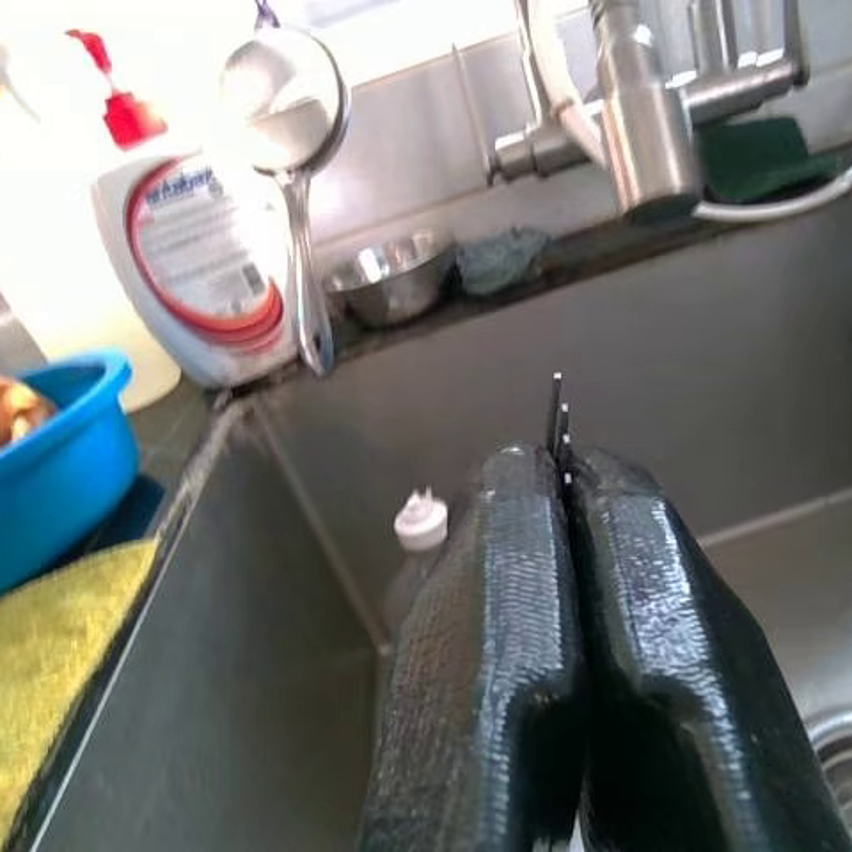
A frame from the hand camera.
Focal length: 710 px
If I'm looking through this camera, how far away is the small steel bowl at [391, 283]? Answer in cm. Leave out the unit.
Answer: 40.7
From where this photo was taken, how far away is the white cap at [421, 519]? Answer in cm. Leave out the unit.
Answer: 36.4
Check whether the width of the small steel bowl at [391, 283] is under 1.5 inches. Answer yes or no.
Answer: No
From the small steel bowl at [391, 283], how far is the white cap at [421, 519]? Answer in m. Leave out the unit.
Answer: 0.139
